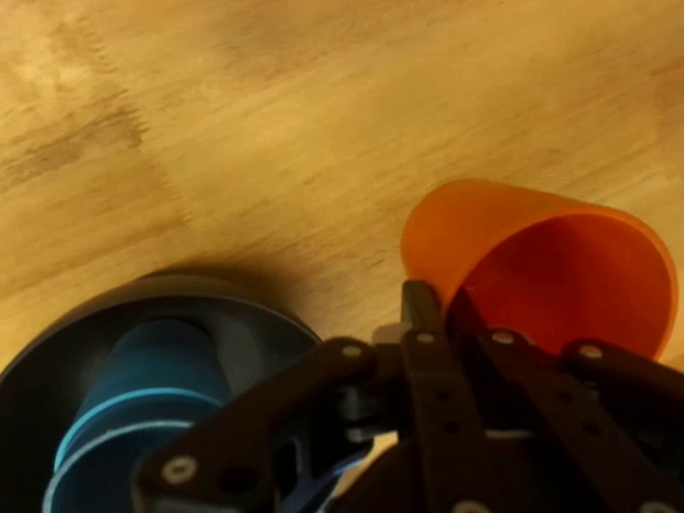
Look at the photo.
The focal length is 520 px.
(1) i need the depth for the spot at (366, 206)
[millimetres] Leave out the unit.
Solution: 294
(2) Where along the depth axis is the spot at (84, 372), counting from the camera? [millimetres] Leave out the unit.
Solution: 271
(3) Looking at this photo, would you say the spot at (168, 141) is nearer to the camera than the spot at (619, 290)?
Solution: no
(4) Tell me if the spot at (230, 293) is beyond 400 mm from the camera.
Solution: no
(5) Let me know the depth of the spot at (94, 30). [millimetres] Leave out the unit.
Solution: 227
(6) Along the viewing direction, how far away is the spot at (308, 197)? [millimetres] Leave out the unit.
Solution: 283
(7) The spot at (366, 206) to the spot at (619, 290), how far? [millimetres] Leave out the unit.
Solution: 143
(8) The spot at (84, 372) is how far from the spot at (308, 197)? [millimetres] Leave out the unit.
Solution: 149
